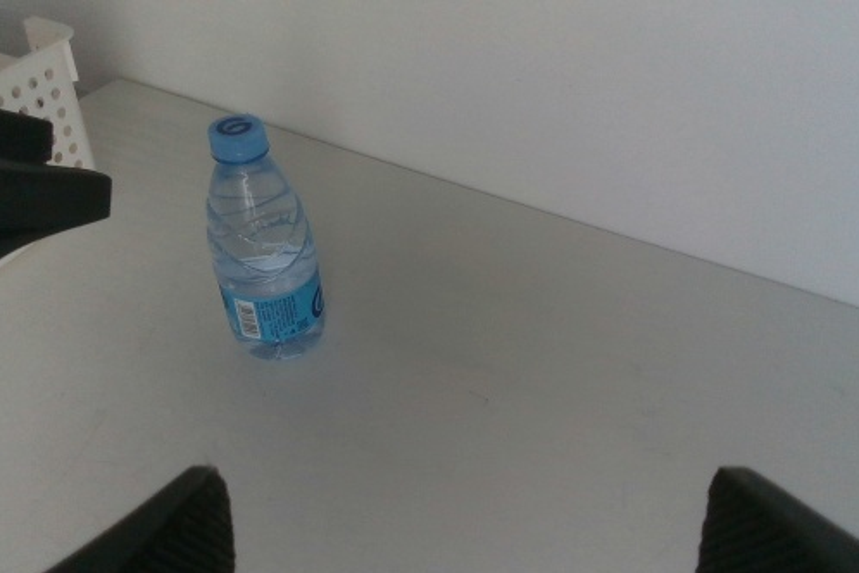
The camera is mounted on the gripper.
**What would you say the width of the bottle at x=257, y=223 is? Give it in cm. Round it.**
6cm

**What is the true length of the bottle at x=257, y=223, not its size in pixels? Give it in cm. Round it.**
17cm

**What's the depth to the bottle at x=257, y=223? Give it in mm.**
462mm

